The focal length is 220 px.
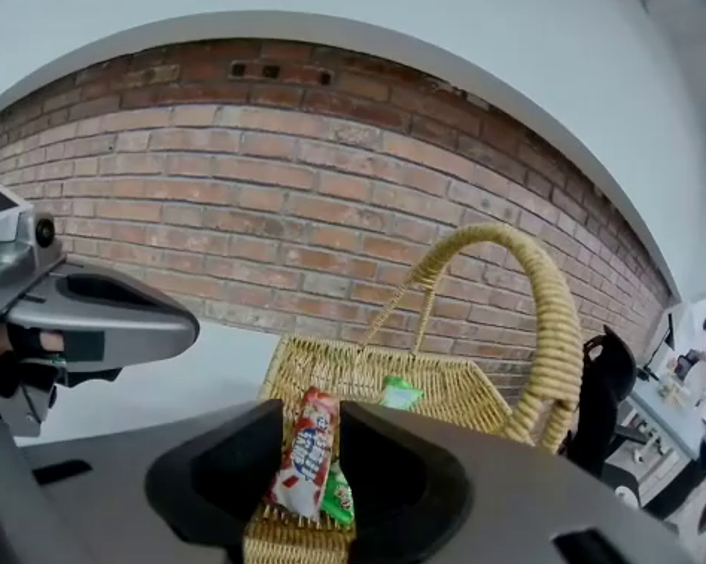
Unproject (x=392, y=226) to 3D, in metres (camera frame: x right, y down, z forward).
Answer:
(0.095, -0.130, 0.533)

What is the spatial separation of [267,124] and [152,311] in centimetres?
48.6

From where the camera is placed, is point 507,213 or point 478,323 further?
point 478,323

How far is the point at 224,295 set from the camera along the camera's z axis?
1.680 ft

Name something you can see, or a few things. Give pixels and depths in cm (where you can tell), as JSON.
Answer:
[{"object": "red snack packet", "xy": [307, 447]}, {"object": "basket", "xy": [450, 383], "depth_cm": 21.3}]

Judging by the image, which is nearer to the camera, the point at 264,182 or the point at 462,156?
the point at 264,182

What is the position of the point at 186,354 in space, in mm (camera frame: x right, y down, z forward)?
(-357, 159, 393)

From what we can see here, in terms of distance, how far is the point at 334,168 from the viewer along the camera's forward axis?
0.470 meters

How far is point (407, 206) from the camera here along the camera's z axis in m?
0.523

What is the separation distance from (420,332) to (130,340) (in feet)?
0.701

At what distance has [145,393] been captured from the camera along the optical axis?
266 mm

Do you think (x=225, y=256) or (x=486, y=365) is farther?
(x=486, y=365)

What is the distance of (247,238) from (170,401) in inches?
14.81

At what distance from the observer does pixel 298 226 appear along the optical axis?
49.6 cm

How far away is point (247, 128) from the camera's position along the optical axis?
0.408 metres

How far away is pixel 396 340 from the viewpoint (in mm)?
634

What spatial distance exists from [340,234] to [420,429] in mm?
478

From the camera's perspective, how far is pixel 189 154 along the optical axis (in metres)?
0.396
